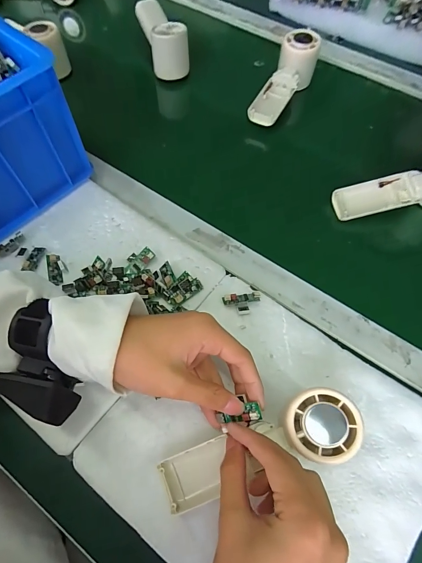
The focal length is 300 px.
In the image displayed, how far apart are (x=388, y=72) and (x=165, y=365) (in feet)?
1.973

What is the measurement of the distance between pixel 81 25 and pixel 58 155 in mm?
470

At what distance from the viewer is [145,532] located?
0.714ft

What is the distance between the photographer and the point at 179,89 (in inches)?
22.18

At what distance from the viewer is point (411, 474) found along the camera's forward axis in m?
0.249

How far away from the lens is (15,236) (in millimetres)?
356

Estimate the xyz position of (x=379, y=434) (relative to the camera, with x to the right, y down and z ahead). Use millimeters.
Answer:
(154, 145, 267)

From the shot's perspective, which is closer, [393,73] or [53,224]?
[53,224]

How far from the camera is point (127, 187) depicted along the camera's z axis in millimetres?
423

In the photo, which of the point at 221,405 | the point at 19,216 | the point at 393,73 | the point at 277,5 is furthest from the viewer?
the point at 277,5

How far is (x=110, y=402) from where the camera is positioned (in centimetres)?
27.1

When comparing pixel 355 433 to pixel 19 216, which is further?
pixel 19 216

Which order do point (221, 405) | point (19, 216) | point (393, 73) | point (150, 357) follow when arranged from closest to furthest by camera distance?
point (150, 357) < point (221, 405) < point (19, 216) < point (393, 73)

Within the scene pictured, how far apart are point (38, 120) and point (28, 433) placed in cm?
32.1

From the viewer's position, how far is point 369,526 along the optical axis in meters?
0.227

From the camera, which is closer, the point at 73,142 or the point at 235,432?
the point at 235,432

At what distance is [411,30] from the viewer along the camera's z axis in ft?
1.877

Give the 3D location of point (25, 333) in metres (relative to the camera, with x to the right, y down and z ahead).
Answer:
(-0.139, 0.042, 0.215)

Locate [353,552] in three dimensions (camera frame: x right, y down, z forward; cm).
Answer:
(11.5, 22.2, 21.8)

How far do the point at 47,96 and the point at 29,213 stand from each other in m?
0.124

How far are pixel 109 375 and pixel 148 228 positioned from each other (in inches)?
8.54

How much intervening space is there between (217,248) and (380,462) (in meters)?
0.274

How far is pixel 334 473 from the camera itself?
0.248 meters
